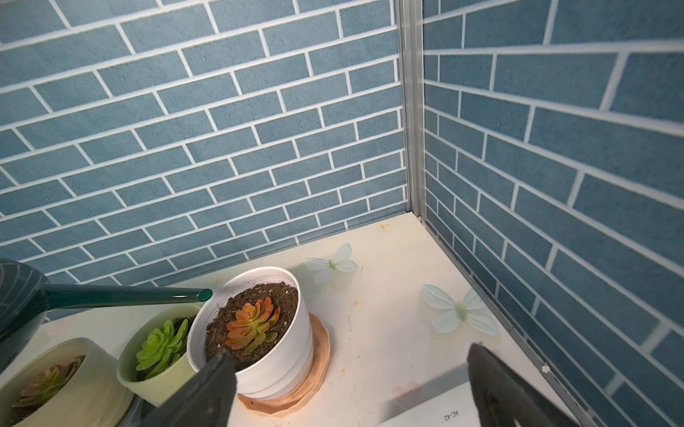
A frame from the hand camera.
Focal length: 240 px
Distance and direction, both horizontal and vertical, from the gripper's aim to the pale pot at [158, 386]?
Left: 21.5 cm, then down: 19.2 cm.
Is the tan saucer at [318, 369] further left than the gripper is?
Yes.
how far in front of the tool tip is the tan saucer at [318, 369], along the approach
14.6 cm.
Checking alignment with the succulent at [251, 323]: does the arm go left or right?
Left.
What forward distance along the gripper's axis separates the fingertips from the pale pot at [158, 386]?
10.2 cm.
What is the remaining forward travel for the fingers to reach the succulent at [251, 323]?
13.7 cm.
